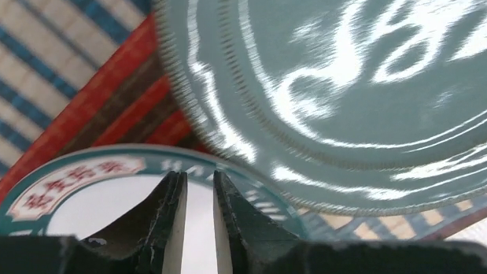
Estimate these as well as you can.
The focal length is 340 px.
1. would 3.2cm of forward travel leave the gripper short of the teal plate at (346, 48)
Answer yes or no.
Yes.
2. is it lined up with the teal plate at (346, 48) within 5cm or not
Answer yes or no.
No.
